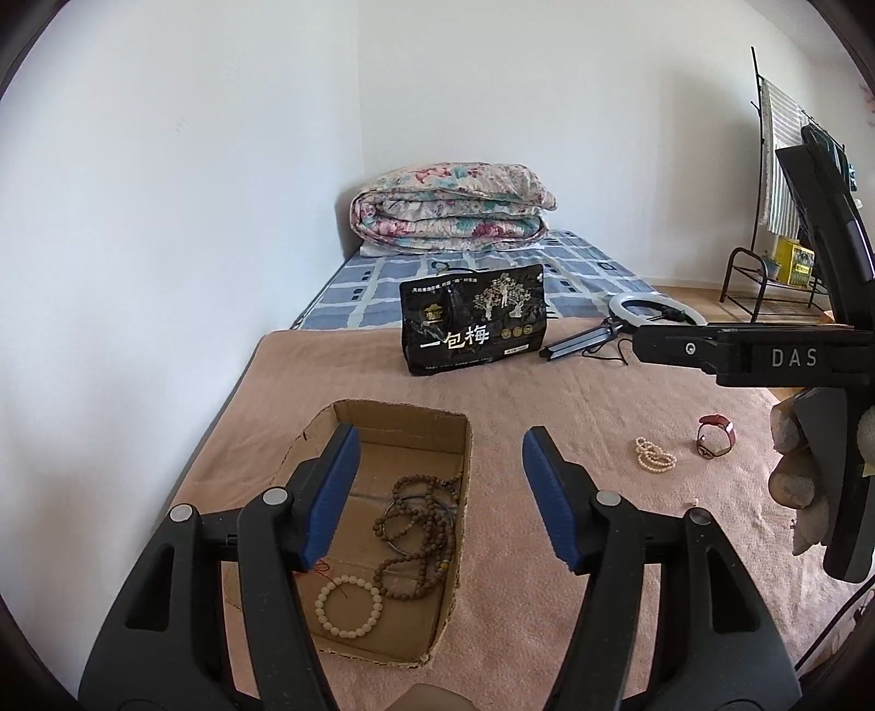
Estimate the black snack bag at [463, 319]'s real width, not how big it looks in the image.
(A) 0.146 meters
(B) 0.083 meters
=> (A)
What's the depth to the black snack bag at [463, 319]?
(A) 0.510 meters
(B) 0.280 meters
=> (A)
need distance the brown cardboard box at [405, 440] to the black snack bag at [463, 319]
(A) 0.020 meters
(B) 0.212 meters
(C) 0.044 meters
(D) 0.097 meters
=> (B)
